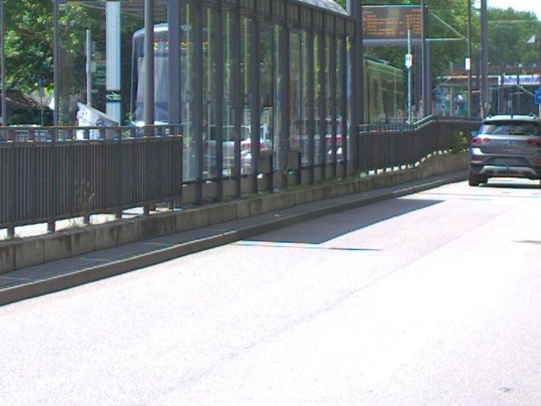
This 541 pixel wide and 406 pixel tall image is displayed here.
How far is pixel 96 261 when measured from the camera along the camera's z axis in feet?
75.6

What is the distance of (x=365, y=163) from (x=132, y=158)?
1887 centimetres

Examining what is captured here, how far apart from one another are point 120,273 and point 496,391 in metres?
8.23

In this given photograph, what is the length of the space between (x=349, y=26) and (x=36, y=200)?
2071 cm

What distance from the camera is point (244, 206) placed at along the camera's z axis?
103 ft

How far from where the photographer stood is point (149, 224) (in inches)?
1008

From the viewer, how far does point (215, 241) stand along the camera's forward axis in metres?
26.9

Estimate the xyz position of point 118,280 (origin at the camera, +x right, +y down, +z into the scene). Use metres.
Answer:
(-1.32, 0.67, 22.05)

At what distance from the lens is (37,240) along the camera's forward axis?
71.0 feet

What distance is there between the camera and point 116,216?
24.7 m

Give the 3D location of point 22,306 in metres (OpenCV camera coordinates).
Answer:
(-1.86, 0.77, 18.85)

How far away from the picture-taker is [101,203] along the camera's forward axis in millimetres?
24080

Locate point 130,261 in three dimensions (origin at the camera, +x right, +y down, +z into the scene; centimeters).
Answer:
(-128, 54, 2318)

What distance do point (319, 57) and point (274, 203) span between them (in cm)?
558

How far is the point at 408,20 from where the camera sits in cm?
6089

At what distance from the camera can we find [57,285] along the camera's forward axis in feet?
66.0
